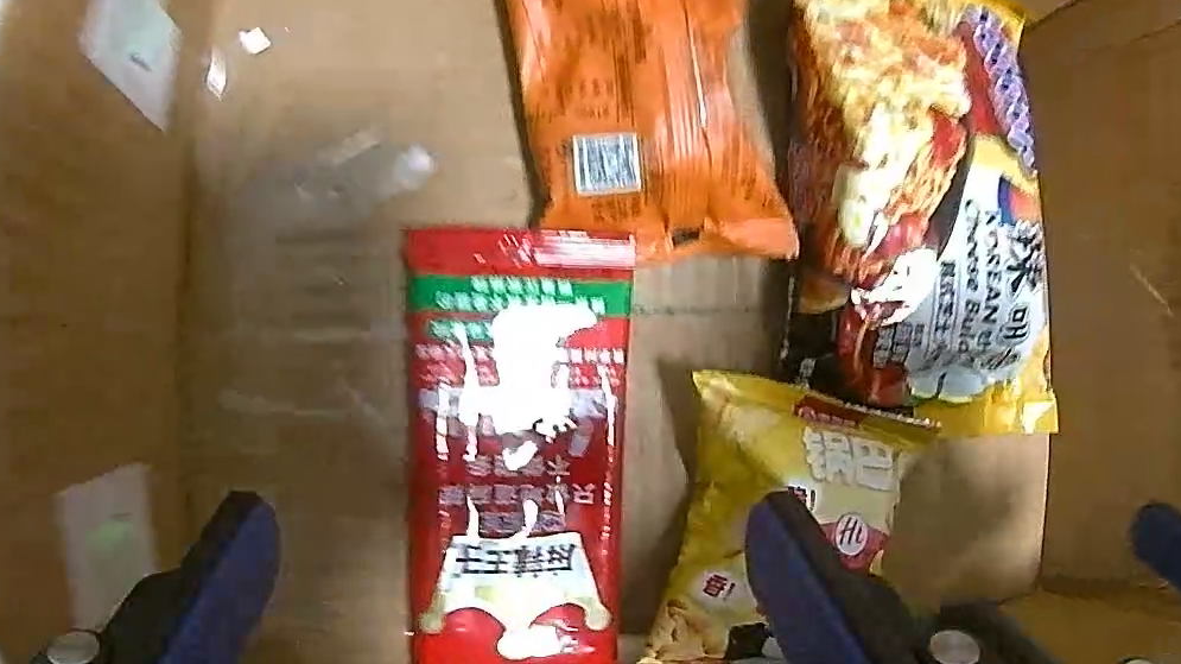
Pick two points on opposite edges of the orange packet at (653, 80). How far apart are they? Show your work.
True size ≈ 5.6 cm
Edges: (522, 101), (726, 69)
Apparent size = √((726 - 522)² + (101 - 69)²) = 206 px
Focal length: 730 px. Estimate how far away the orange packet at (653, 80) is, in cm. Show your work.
Distance from the camera = focal length · true size / apparent size = 730 · 5.6 / 206 = 19.8 cm
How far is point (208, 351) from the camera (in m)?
0.190
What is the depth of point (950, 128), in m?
0.192
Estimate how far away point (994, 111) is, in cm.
19.5
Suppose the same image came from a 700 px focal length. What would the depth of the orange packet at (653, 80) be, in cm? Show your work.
Distance from the camera = focal length · true size / apparent size = 700 · 5.6 / 206 = 19.0 cm
